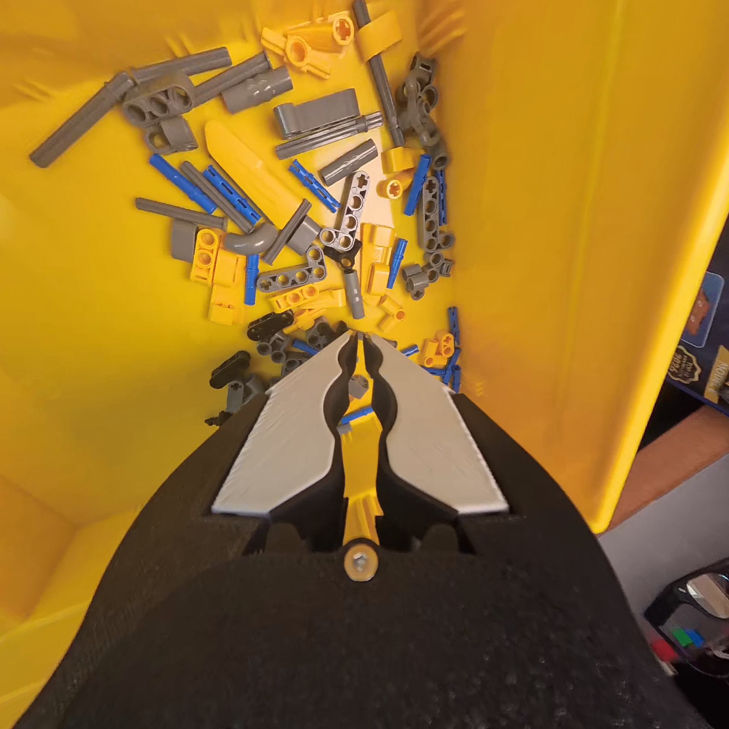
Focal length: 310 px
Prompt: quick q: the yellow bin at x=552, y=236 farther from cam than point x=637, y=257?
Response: yep

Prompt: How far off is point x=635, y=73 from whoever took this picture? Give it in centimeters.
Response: Somewhere near 6 centimeters.

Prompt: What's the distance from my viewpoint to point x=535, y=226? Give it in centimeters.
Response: It's 10 centimeters away.

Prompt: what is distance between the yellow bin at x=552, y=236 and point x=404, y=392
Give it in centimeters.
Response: Best guess: 7 centimeters.

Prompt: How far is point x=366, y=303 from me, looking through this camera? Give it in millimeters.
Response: Depth: 158 millimeters.

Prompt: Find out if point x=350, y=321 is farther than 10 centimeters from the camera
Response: yep

